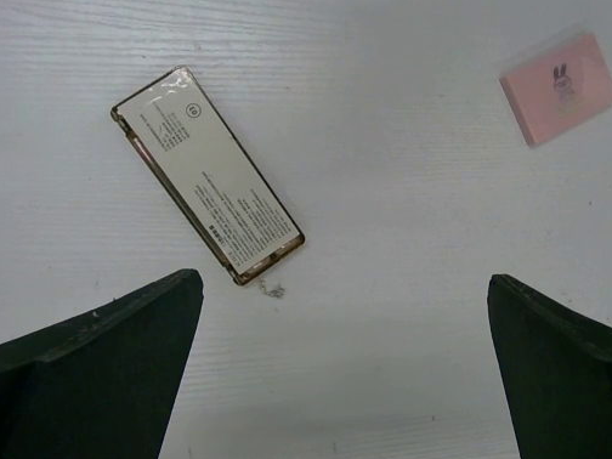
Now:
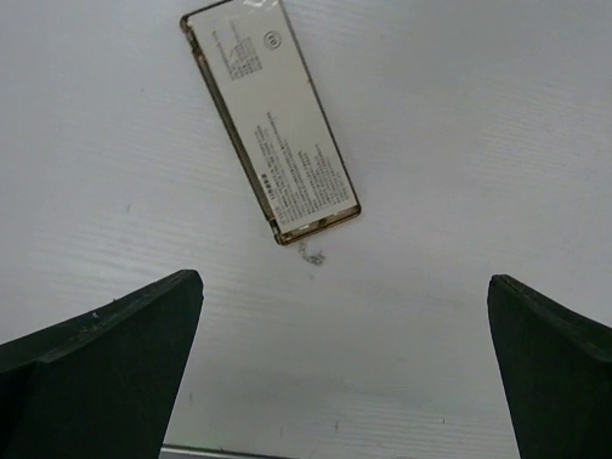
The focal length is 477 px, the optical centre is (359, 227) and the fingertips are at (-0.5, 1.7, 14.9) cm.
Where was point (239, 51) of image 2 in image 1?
[167, 126]
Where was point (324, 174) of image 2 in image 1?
[264, 213]
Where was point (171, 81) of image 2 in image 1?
[114, 165]
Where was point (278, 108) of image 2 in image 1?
[211, 166]
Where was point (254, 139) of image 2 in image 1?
[196, 197]
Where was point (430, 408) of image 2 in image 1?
[418, 412]
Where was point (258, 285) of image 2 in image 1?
[229, 329]
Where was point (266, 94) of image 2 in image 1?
[198, 156]
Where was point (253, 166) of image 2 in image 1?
[200, 221]
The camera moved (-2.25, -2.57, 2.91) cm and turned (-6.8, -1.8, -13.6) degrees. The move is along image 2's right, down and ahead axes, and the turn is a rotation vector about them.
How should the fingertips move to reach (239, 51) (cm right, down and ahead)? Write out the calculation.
Same point in image 1: (167, 126)
Lens distortion: small
Without the rotation = (167, 126) rotated by (6.8, 1.8, 13.6) degrees = (214, 25)
Shift in y = 25 - 51 = -26 px
Pixels from centre = 25 - 227 = -202 px
Depth = (focal length · move down - pixels from centre · move ahead) / shift = (477 · (-2.57) - (-202) · 2.91) / (-26) = (-1225.89 - (-587.82)) / (-26) = -638.07 / (-26) = 24.5 cm
Right of the camera = (x - centre x) · depth / focal length = (239 - 359) · 24.5 / 477 = -6.2 cm
Down from the camera = (y - centre y) · depth / focal length = (51 - 227) · 24.5 / 477 = -9.0 cm
Offset = (right, down, depth) - fingertips = (-6.2, -9.0, 24.5) - (-0.5, 1.7, 14.9) = (-5.7, -10.7, 9.6) cm
Is that point where the fingertips would close? no
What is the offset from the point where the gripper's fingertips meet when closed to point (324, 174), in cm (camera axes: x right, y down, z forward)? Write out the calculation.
Same point in image 1: (264, 213)
Lens distortion: small
Without the rotation = (264, 213) rotated by (6.8, 1.8, 13.6) degrees = (291, 136)
Shift in y = 136 - 174 = -38 px
Pixels from centre = 136 - 227 = -91 px
Depth = (focal length · move down - pixels from centre · move ahead) / shift = (477 · (-2.57) - (-91) · 2.91) / (-38) = (-1225.89 - (-264.81)) / (-38) = -961.08 / (-38) = 25.3 cm
Right of the camera = (x - centre x) · depth / focal length = (324 - 359) · 25.3 / 477 = -1.9 cm
Down from the camera = (y - centre y) · depth / focal length = (174 - 227) · 25.3 / 477 = -2.8 cm
Offset = (right, down, depth) - fingertips = (-1.9, -2.8, 25.3) - (-0.5, 1.7, 14.9) = (-1.4, -4.5, 10.4) cm
Is that point where the fingertips would close? no
